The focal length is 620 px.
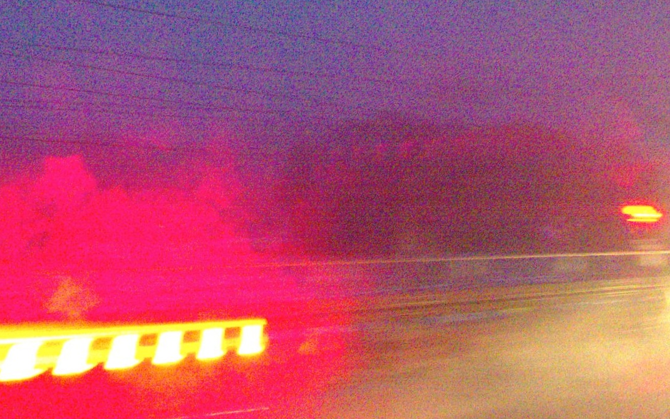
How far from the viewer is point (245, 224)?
2.54 metres

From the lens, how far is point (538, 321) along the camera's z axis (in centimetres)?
902

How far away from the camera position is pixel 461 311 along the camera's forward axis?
9611 mm

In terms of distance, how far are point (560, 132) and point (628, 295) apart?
8454 mm

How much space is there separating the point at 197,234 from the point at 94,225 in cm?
43

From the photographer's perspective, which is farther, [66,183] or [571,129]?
[571,129]

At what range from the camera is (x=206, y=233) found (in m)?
2.58

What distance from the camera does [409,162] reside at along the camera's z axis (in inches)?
975

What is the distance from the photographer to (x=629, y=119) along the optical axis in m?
16.5

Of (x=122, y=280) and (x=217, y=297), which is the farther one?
(x=217, y=297)

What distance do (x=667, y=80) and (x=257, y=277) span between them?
669 inches

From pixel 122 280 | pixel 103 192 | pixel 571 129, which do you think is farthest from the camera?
pixel 571 129

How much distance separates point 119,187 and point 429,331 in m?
6.49

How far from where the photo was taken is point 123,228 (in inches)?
91.6

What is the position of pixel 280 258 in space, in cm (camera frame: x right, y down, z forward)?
(-25, 21, 276)

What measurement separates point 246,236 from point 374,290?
14.9ft

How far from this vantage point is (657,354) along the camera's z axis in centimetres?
713

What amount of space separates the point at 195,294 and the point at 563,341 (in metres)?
6.75

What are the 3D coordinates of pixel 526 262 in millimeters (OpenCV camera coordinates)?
(3407, 919, 11271)

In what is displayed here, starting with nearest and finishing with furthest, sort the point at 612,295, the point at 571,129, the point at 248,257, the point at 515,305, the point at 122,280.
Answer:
the point at 122,280 → the point at 248,257 → the point at 612,295 → the point at 515,305 → the point at 571,129

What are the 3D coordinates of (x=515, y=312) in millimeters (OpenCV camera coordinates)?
(3188, 1774, 11205)

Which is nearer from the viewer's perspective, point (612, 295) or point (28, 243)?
point (28, 243)

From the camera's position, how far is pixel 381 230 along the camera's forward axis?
7863 centimetres
